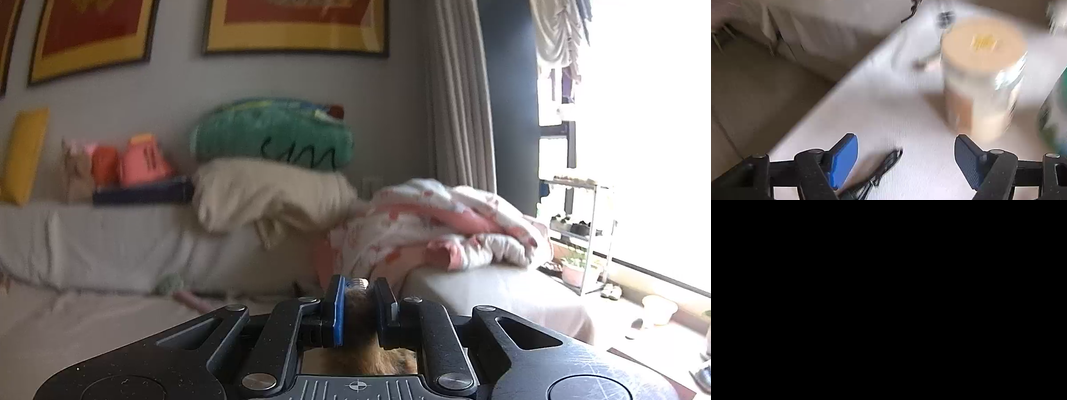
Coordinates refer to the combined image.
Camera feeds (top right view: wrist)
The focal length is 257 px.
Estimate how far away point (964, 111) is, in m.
0.21
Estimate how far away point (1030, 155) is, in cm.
22.1
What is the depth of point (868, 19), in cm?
59.7
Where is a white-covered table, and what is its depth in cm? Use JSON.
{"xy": [874, 114], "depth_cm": 29.1}
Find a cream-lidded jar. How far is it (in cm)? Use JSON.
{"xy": [984, 79], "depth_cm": 17.4}
